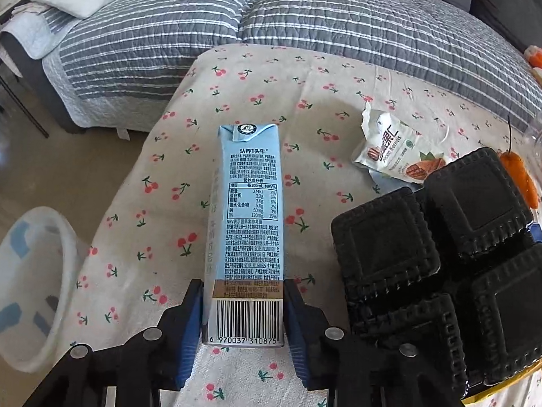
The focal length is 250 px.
Query: In a 1x2 grid whose cells are indexed by increasing x, which cell contains the torn snack wrapper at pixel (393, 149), column 1 or column 0?
Result: column 1
Query: Sweeping your eyes across from the left edge, would the torn snack wrapper be seen before or after the midpoint?
Result: after
